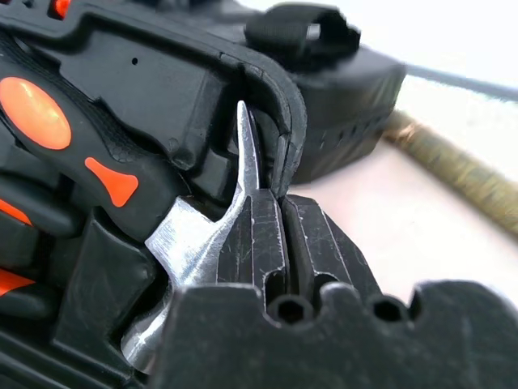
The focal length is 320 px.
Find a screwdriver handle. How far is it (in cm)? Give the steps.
Location: (63, 129)
Opposite edges: (50, 163), (98, 107)
Size in pixels = sqrt((98 - 50)**2 + (163 - 107)**2) = 74 px
True size ~ 2.9 cm
Depth = focal length * true size / size in pixels = 320 * 2.9 / 74 = 12.5 cm
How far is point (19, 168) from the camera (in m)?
0.139
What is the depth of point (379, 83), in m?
0.270
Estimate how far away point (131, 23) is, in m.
0.127
